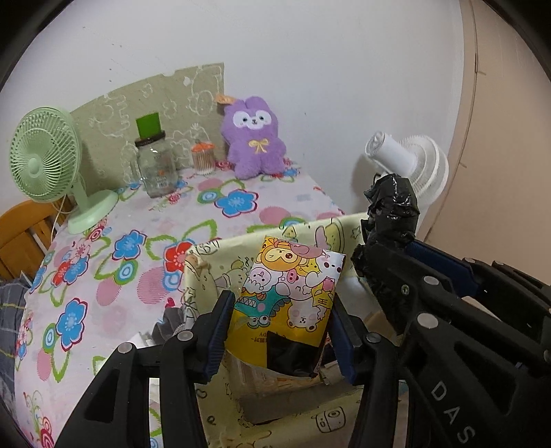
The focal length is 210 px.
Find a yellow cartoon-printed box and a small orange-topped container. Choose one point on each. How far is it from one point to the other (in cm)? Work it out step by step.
Yellow cartoon-printed box: pixel (288, 291), depth ≈ 10.3 cm
Small orange-topped container: pixel (203, 151), depth ≈ 44.9 cm
Gap in the image plane ≈ 29.7 cm
Depth gap = 44.9 − 10.3 = 34.6 cm
Total distance = √(gap in the image plane² + depth gap²) = √(29.7² + 34.6²) = 45.6 cm
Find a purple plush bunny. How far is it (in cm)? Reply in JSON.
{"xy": [249, 125], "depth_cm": 42.4}
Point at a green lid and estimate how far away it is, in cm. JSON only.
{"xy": [150, 123], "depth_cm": 32.3}
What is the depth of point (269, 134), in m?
0.440
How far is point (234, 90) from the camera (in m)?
0.439
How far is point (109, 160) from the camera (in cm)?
42.4
